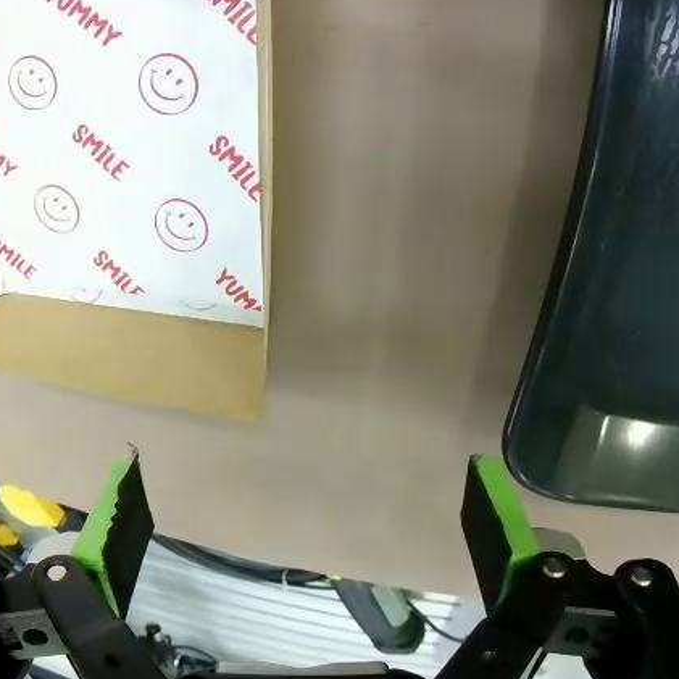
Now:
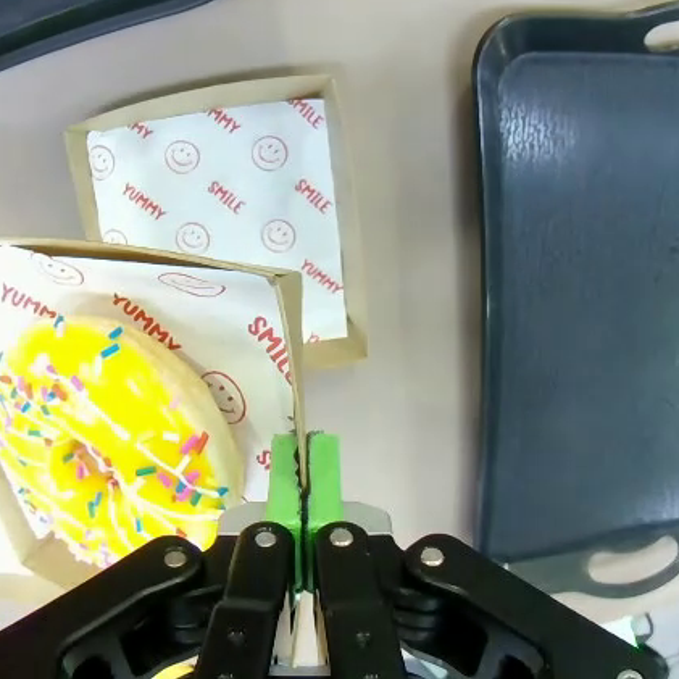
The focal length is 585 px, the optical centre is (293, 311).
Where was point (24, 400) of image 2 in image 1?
out of view
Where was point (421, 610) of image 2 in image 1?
on the gripper
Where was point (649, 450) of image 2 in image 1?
out of view
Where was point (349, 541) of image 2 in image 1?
on the gripper
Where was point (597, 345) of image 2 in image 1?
out of view
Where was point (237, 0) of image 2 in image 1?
out of view
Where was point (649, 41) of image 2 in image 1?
out of view
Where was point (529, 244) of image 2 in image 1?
out of view
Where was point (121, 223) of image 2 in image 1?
out of view
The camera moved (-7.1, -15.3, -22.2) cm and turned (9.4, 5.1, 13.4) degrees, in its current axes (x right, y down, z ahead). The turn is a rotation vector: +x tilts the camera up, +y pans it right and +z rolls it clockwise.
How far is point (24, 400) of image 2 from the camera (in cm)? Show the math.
Same point in image 1: out of view, so can't triangulate
Depth by eye ≈ 15.9 cm
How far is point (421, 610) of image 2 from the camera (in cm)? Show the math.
Same point in image 1: it moves with the camera, so can't triangulate
Depth by eye ≈ 9.2 cm
